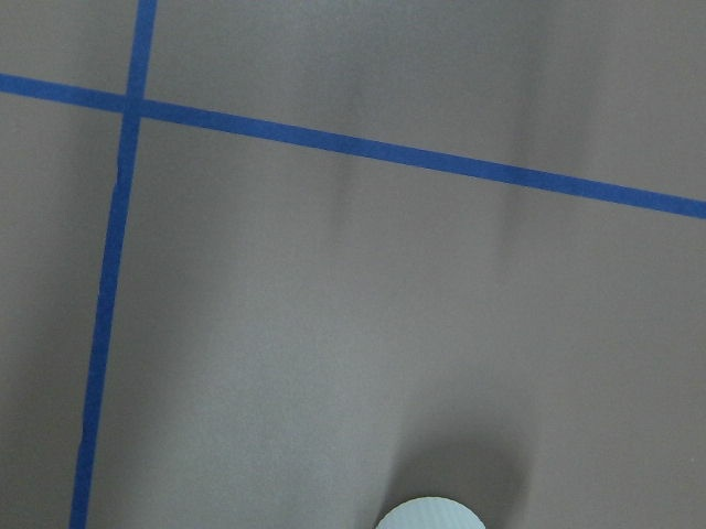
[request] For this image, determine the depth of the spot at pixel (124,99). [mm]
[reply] 287 mm
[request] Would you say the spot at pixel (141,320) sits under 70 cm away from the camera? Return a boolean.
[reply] true
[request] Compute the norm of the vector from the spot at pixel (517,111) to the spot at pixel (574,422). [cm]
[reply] 19.1 cm
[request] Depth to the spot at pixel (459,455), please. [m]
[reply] 0.314 m
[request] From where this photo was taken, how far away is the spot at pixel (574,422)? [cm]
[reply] 31.4 cm
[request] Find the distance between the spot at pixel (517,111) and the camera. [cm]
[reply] 29.3 cm
